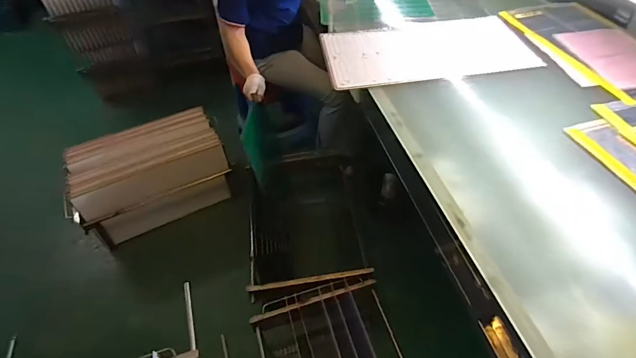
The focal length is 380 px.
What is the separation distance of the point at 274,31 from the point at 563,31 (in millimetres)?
1030

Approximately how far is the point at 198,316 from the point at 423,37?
1.253 m

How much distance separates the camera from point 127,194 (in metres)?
1.663

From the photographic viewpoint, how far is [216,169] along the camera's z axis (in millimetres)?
1754

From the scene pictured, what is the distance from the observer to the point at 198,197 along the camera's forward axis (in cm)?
182.3

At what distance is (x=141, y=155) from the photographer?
1652 mm

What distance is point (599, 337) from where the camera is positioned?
2.012ft

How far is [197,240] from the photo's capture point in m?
1.491

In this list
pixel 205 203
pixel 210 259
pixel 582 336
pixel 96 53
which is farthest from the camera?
pixel 96 53

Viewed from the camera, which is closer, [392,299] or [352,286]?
[352,286]

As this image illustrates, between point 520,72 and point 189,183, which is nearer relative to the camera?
point 520,72

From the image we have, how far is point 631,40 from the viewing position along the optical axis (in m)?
1.145

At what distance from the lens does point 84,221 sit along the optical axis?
5.298ft

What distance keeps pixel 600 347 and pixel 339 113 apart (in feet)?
4.132

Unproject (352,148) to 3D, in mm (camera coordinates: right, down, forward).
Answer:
(150, -132, 1681)

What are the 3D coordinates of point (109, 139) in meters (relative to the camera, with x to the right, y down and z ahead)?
(-0.937, -0.179, 1.716)

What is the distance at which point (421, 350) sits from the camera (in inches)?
51.89

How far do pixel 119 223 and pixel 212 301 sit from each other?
2.173ft

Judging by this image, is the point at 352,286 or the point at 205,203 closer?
the point at 352,286

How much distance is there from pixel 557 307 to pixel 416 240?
77.5cm

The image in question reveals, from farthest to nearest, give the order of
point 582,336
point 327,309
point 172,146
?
point 172,146
point 327,309
point 582,336

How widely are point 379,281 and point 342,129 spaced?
2.181 ft

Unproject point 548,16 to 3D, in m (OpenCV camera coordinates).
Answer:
(0.801, -0.564, 1.327)
